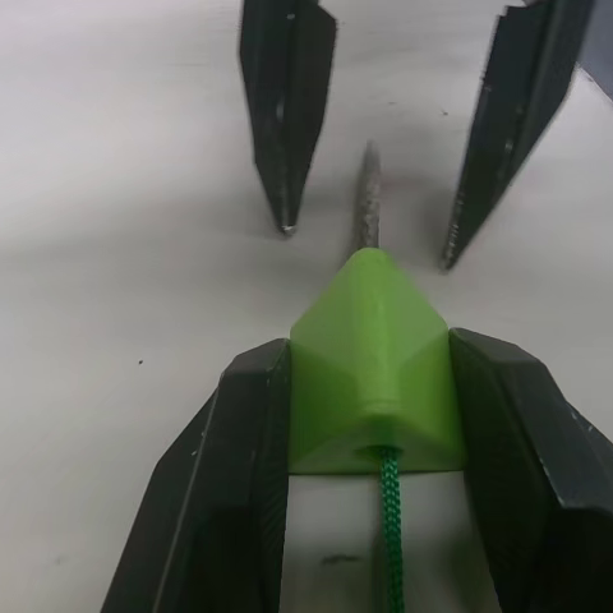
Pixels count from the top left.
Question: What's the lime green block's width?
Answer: Something like 2.7 centimetres.

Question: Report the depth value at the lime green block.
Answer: Its depth is about 7.3 centimetres.

